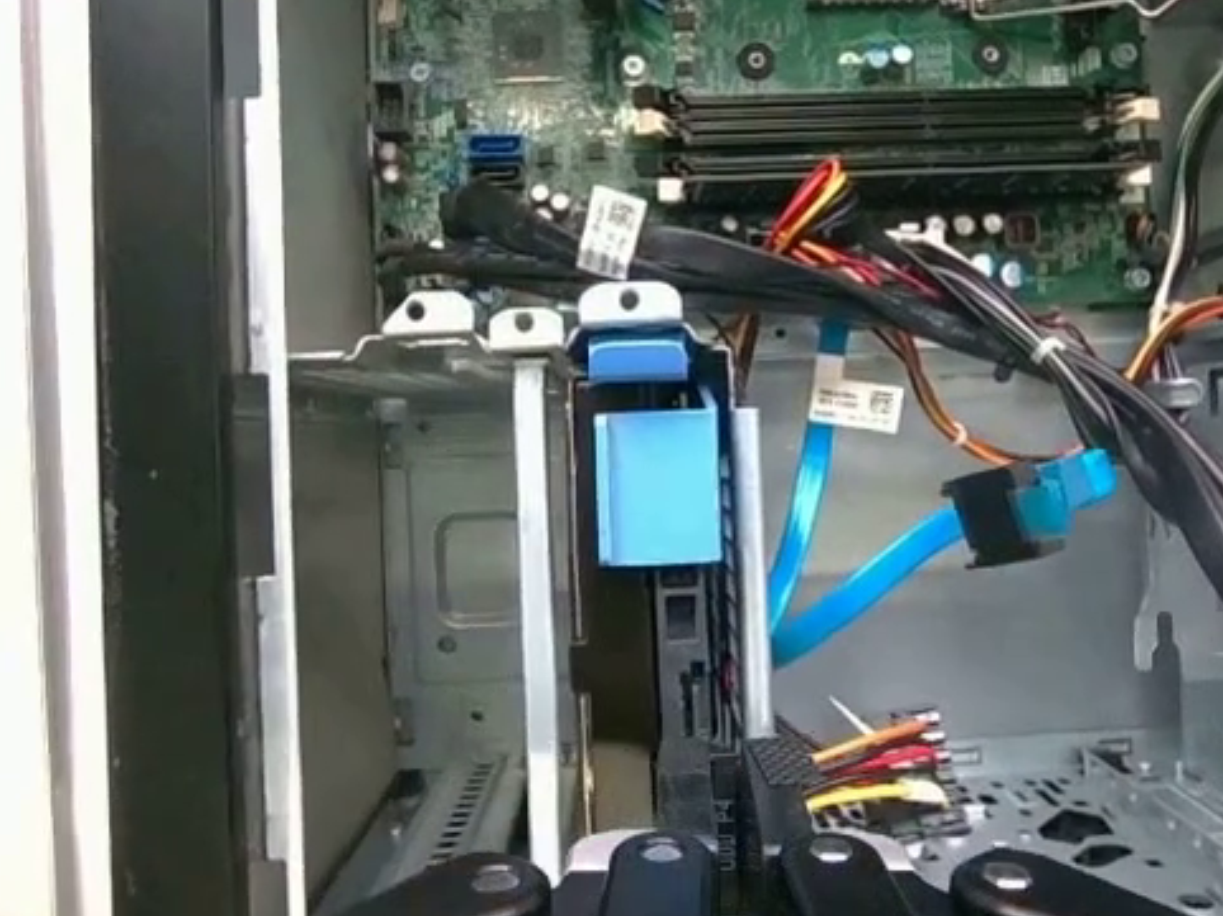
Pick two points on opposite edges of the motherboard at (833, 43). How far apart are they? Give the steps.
Real size ≈ 24.4 cm
Edge pixels: (371, 43), (1140, 43)
Size in the image = 1140 - 371 = 769 px
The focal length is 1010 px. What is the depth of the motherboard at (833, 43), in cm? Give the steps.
Depth = focal length · real size / size in the image = 1010 · 24.4 / 769 = 32.0 cm
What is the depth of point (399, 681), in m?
0.319
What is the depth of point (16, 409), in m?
0.325
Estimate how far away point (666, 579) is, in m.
0.175
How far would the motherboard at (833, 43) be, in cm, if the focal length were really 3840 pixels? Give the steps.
Depth = focal length · real size / size in the image = 3840 · 24.4 / 769 = 121.8 cm
